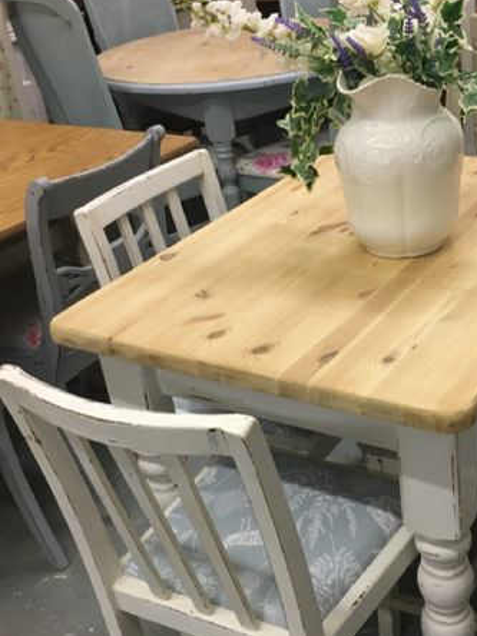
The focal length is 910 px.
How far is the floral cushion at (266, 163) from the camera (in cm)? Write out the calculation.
Opposite edges: (237, 172), (290, 156)
True span ≈ 16.8 cm
Span in the image = sqrt((290 - 237)^2 + (172 - 156)^2) = 55 px
Distance from the camera = focal length * true span / span in the image = 910 * 16.8 / 55 = 278.0 cm
